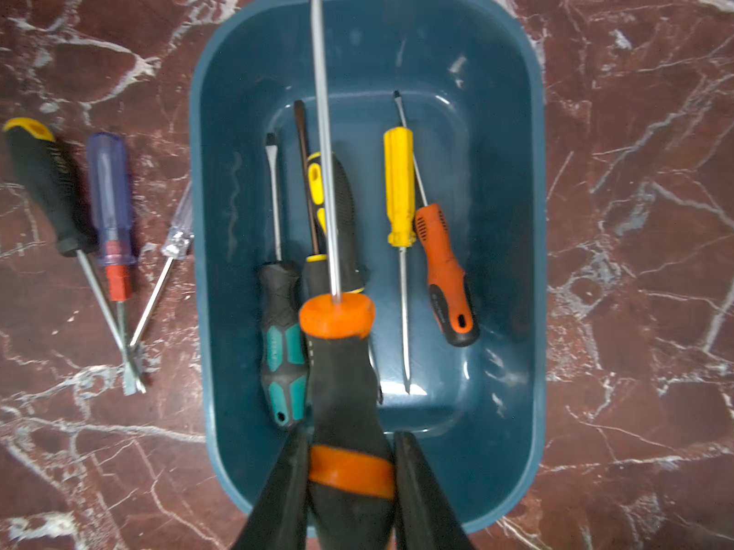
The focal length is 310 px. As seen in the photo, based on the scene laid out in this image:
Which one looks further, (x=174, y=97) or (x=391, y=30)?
(x=174, y=97)

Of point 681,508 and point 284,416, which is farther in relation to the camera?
point 681,508

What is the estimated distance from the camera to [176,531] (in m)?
0.226

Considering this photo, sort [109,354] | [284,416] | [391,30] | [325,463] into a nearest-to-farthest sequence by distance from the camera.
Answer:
[325,463] < [391,30] < [284,416] < [109,354]

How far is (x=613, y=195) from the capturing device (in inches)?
8.25

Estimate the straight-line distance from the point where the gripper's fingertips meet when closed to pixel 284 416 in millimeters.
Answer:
115

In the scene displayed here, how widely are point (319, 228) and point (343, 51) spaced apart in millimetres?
93

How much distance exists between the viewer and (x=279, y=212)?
0.661ft

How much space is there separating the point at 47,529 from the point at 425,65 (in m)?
0.404

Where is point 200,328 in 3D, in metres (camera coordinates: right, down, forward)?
(-0.081, 0.024, 0.148)

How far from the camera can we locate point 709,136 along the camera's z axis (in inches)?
8.15

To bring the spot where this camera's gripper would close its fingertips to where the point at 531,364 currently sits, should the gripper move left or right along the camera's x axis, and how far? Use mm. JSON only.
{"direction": "right", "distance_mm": 81}

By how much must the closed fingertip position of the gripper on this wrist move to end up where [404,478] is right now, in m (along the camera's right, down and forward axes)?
(0.012, -0.003, -0.020)

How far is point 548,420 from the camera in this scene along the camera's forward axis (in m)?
0.219

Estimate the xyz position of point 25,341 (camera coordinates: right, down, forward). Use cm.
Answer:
(-25.1, 4.5, 21.8)

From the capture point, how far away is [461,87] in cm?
18.3

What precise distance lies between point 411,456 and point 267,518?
0.036m

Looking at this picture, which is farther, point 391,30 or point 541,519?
point 541,519

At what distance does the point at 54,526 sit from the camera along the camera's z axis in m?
0.227

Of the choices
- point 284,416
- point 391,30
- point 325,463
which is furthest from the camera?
point 284,416

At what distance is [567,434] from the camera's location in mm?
219

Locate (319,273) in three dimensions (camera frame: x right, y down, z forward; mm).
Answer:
(-30, -1, 193)

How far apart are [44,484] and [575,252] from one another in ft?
1.357

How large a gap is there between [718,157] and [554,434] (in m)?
0.200

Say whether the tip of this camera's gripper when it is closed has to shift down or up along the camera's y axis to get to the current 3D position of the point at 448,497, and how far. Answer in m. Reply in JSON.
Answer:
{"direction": "down", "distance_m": 0.061}

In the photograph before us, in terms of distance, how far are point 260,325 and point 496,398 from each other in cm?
14.9

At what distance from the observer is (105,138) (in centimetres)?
19.6
